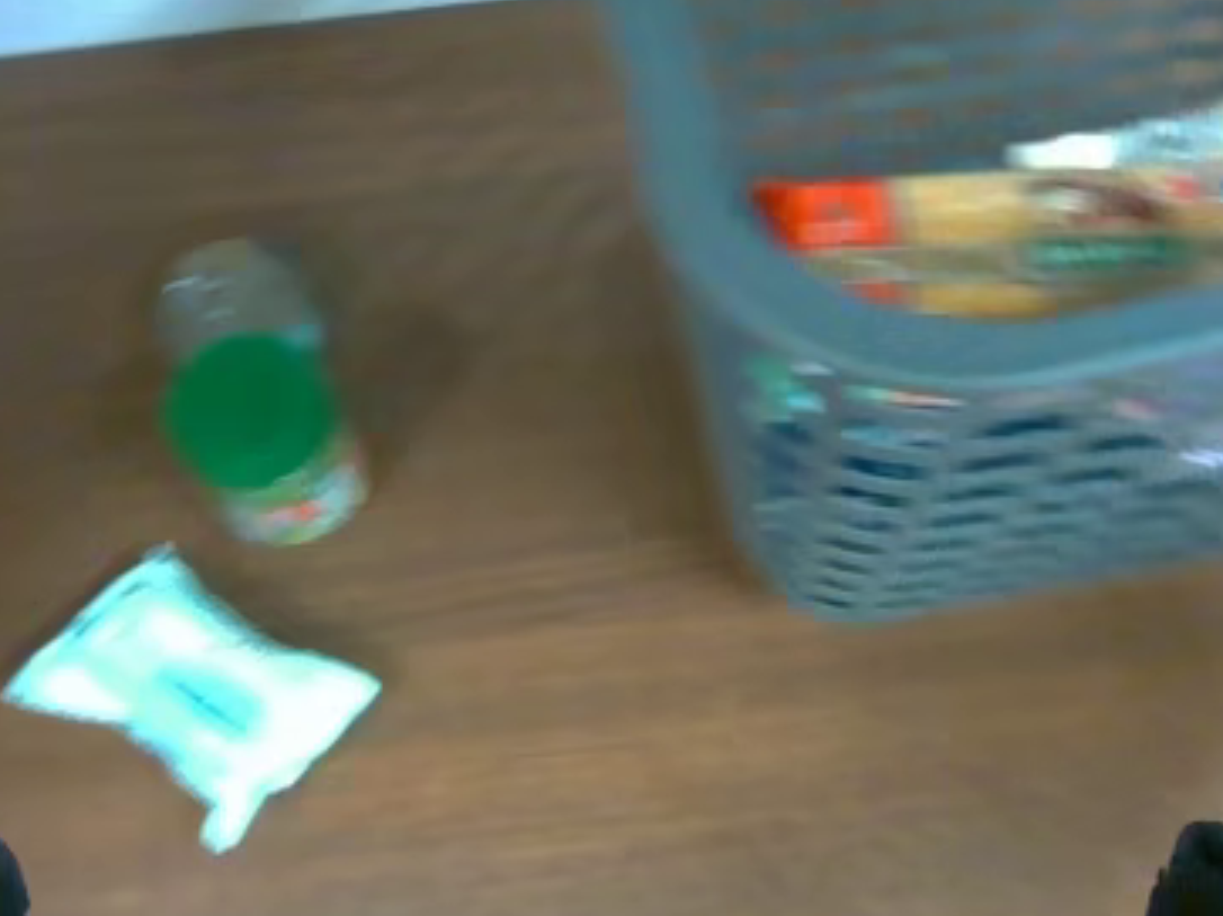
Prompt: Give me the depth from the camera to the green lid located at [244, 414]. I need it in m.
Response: 0.454 m

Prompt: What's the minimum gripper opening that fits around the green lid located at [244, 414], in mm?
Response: 67 mm

